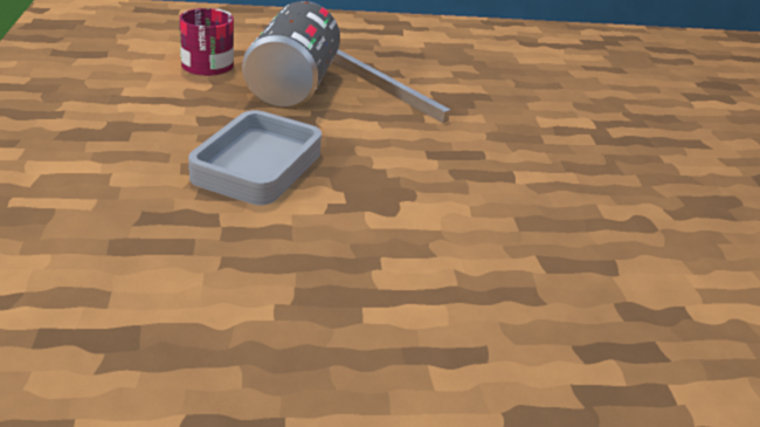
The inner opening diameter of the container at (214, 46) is 5 centimetres.
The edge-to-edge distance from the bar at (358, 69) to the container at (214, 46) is 9 centimetres.
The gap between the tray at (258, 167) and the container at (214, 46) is 12 centimetres.
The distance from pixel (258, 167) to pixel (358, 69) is 22 centimetres.
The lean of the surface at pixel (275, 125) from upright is 2°.
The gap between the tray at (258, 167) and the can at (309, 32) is 5 centimetres.
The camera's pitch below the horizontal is 35°.
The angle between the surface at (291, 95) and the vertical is 0°.
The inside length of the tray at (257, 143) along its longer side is 9 centimetres.
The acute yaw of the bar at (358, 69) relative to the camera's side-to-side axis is 47°.
